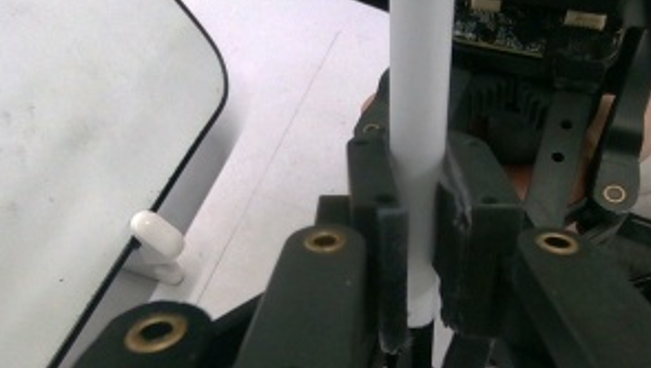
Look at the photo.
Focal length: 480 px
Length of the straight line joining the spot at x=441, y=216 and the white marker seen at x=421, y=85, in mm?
Around 26mm, point to point.
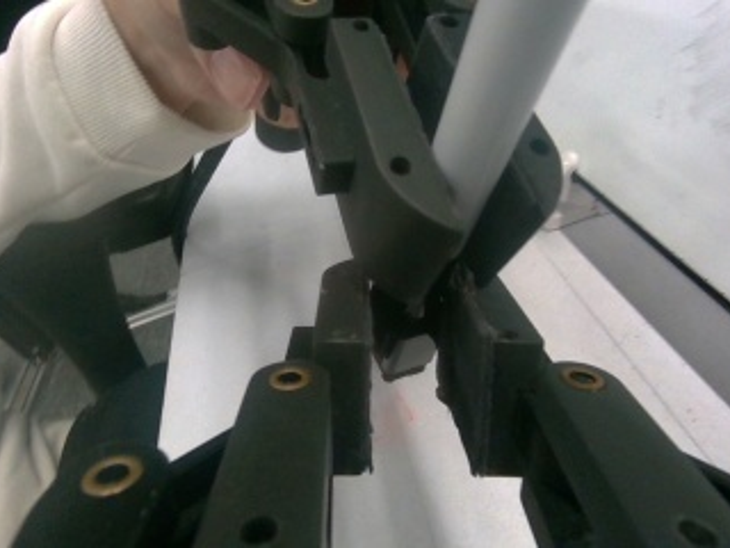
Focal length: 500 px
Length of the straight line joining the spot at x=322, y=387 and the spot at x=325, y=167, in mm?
Around 31mm, point to point.
